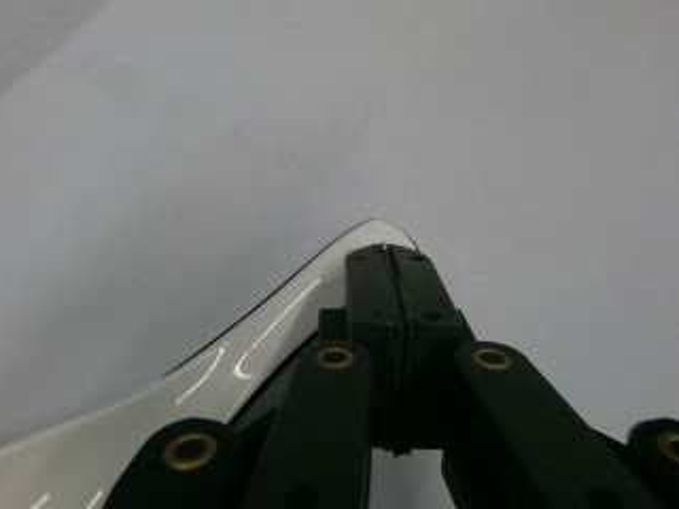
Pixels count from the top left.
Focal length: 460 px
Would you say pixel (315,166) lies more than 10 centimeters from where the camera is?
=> yes
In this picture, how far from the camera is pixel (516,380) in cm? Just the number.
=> 6.5
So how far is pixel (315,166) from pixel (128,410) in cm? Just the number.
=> 8.1
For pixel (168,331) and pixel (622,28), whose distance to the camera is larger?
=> pixel (622,28)
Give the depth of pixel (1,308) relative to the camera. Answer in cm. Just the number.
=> 11.1
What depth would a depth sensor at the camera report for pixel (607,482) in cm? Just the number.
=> 4.8
